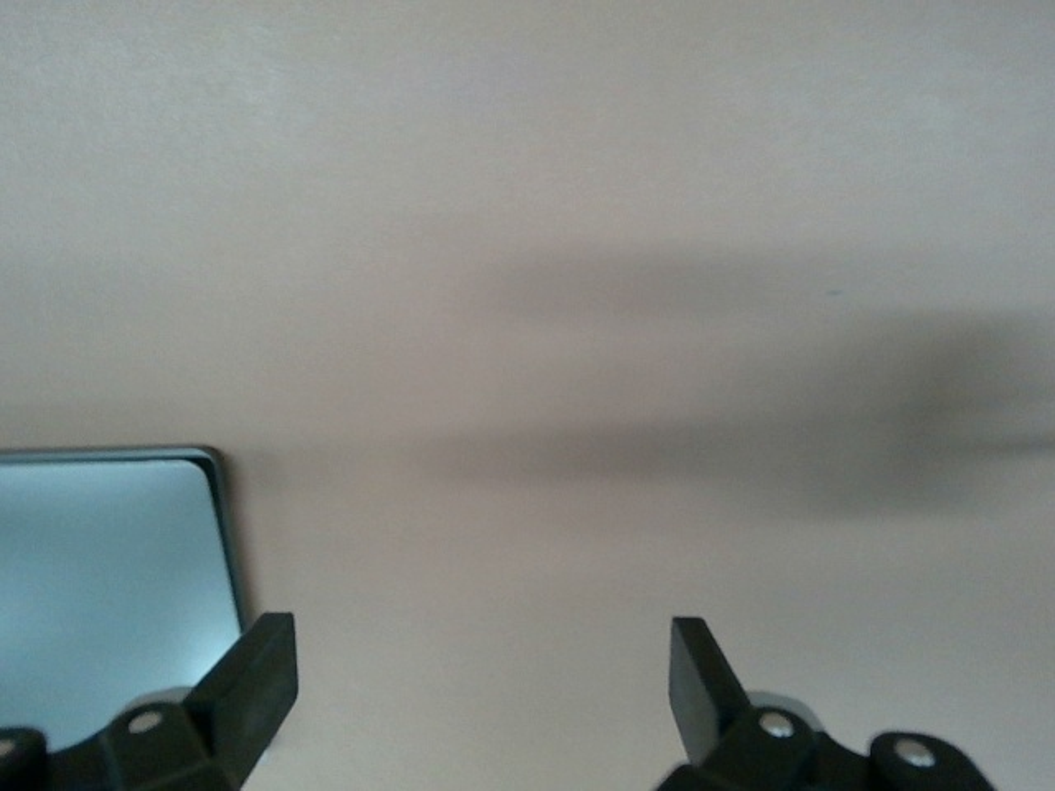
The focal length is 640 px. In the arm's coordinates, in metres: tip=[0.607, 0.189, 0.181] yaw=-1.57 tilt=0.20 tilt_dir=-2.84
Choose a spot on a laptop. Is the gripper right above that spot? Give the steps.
Laptop: at (99, 577)
Spot straight below the gripper: (486, 405)
Error right in the picture: about -0.214 m
Error up in the picture: about -0.091 m
Picture right, in the arm's axes = (cos(yaw), sin(yaw)) = (cos(-1.57), sin(-1.57)) = (0.001, -1.000)
Picture up, in the arm's axes = (-sin(yaw), cos(yaw)) = (1.000, 0.001)
Move = error right * picture right + error up * picture up = -0.214 * (0.001, -1.000) + (-0.091) * (1.000, 0.001) = (-0.091, 0.214) m
New position = tip + move = (0.607, 0.189) + (-0.091, 0.214) = (0.516, 0.403) m
Distance to move = sqrt((-0.091)^2 + 0.214^2) = 0.233 m
Lined up (within 0.02 m)? 0.233 >= 0.02, so no
